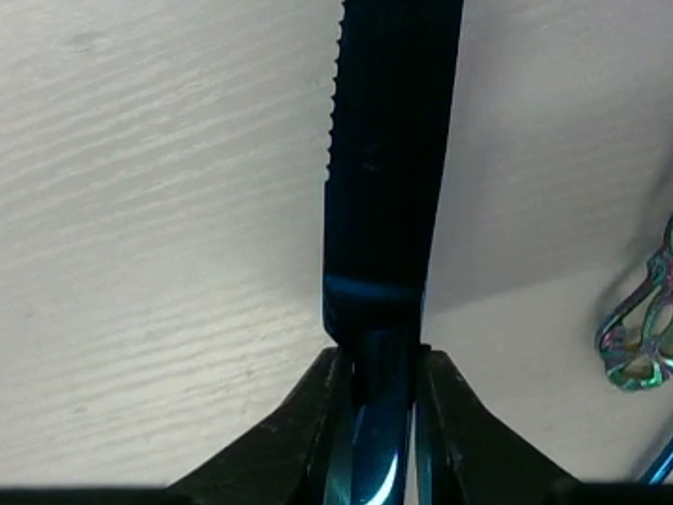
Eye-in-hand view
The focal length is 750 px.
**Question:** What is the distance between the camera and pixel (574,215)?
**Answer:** Roughly 5.9 inches from the viewpoint.

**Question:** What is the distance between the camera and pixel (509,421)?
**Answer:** Roughly 6.7 inches from the viewpoint.

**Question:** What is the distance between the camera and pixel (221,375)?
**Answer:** Roughly 6.6 inches from the viewpoint.

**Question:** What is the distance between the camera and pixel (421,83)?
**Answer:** Roughly 4.5 inches from the viewpoint.

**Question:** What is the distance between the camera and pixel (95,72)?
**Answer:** Roughly 5.6 inches from the viewpoint.

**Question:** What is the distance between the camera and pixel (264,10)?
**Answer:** Roughly 5.4 inches from the viewpoint.

